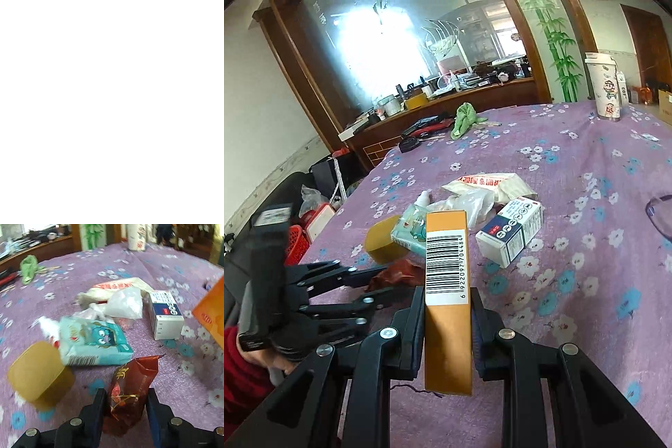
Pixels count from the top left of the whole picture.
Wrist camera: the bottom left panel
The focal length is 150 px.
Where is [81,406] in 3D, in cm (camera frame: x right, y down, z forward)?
(-3.2, 6.8, 13.7)

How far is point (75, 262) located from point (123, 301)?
0.416 meters

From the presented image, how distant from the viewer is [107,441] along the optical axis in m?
0.110

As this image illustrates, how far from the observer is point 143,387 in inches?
4.06

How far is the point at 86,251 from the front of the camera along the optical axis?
0.623 m

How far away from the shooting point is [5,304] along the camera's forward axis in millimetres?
332

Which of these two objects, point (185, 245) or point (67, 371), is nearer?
point (67, 371)

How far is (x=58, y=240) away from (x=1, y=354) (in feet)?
2.328

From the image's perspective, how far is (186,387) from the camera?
13.9cm

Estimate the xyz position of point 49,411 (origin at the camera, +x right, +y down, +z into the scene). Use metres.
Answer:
(-0.067, 0.076, 0.133)

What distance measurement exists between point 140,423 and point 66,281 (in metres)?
0.362

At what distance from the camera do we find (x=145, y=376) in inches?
4.23

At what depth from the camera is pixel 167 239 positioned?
2.399 m

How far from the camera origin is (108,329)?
0.180 metres

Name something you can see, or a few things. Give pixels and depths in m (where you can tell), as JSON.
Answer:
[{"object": "green cloth", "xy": [28, 268], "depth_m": 0.435}, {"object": "white cup", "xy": [137, 231], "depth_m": 0.495}, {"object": "teal tissue pack", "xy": [95, 342], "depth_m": 0.157}, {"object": "dark red snack wrapper", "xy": [130, 387], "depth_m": 0.102}, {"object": "tan tape roll", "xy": [38, 372], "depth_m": 0.134}, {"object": "purple flowered tablecloth", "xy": [176, 411]}]

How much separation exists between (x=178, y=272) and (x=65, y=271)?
1.090ft

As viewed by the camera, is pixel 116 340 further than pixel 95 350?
Yes

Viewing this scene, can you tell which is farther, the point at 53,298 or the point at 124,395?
the point at 53,298
